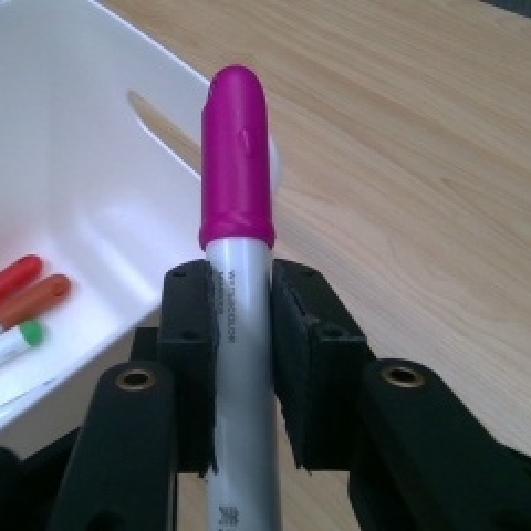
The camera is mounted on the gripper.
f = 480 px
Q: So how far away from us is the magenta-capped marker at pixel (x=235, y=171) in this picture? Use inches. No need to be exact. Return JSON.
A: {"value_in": 4}
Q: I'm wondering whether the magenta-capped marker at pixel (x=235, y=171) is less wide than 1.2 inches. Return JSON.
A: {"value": true}
